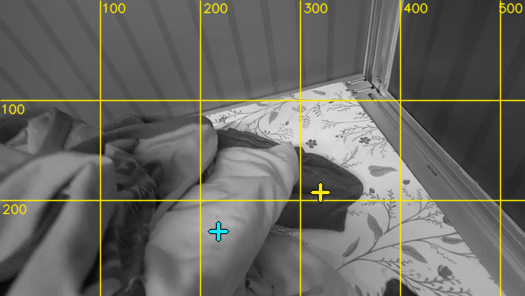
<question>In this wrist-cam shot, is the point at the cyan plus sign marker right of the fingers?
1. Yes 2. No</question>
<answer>2</answer>
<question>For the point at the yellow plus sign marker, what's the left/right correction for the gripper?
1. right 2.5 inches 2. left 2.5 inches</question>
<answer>1</answer>
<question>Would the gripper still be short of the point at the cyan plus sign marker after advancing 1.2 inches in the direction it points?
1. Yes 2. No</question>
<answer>1</answer>
